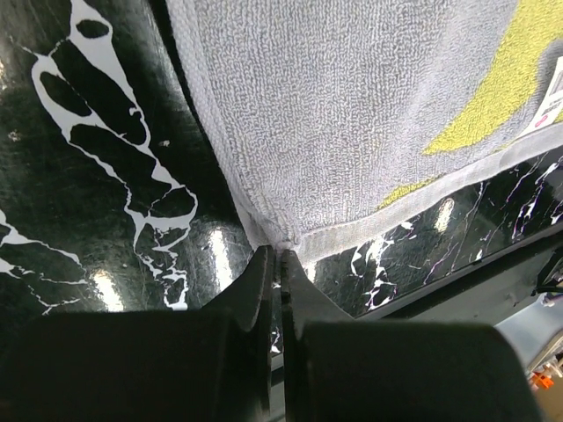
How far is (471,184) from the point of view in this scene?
0.713 feet

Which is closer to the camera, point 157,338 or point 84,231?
point 157,338

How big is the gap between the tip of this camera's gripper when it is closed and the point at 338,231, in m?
0.04

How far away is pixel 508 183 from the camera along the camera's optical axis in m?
0.24

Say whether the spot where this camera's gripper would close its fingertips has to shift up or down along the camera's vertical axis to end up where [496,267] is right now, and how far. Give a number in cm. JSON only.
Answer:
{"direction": "down", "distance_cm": 3.3}

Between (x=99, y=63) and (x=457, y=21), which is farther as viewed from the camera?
(x=457, y=21)

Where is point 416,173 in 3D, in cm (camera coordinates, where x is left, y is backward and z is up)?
(-7.1, -18.1, 2.1)

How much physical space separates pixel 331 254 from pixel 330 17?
11.2cm

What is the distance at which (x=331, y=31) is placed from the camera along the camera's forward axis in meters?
0.12

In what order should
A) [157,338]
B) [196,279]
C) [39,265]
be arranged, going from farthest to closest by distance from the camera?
[196,279], [39,265], [157,338]

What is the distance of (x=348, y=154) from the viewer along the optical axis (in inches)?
5.88

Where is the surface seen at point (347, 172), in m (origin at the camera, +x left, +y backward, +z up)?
(-0.029, -0.155, 0.019)

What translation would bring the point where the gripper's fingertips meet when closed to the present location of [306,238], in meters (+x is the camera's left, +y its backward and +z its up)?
(-0.013, -0.017, 0.007)

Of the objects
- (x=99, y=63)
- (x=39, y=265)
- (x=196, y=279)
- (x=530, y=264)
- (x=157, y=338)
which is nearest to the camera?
(x=157, y=338)

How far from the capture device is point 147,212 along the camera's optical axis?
12.8 centimetres

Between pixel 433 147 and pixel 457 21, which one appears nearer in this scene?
pixel 457 21

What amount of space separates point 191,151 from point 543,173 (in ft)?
0.89

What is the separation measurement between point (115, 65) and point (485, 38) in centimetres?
15.1

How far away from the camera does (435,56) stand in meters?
0.14

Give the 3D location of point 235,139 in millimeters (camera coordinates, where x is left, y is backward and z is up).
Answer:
(17, -124, 27)

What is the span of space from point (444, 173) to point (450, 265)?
0.379ft

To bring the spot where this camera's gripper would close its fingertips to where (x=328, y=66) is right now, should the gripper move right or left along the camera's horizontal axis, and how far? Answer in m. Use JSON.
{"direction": "right", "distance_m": 0.018}

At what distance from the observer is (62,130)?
101mm

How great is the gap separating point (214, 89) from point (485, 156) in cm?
16.6

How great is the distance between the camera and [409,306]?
28.6 cm

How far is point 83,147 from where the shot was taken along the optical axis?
106 millimetres

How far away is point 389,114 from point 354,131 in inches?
0.70
